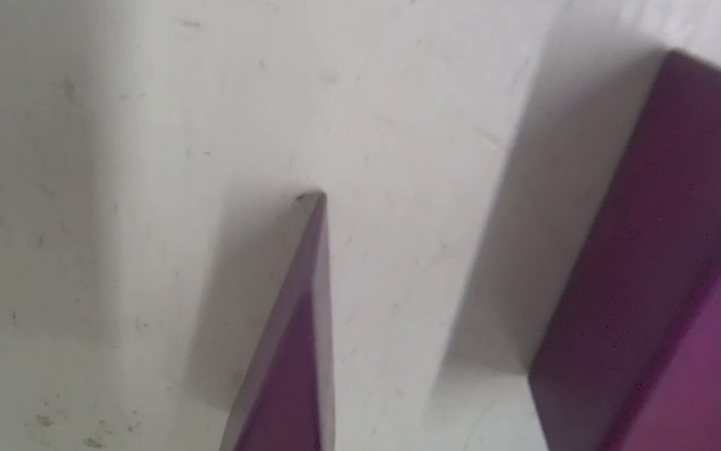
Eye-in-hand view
the point at (x=534, y=52) distance from lens: 8.7 centimetres.
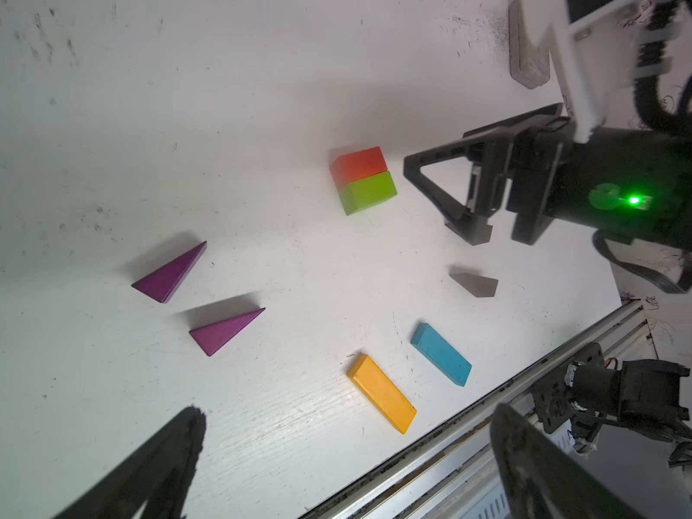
the point at (x=208, y=370) distance from lens: 26.8 centimetres.
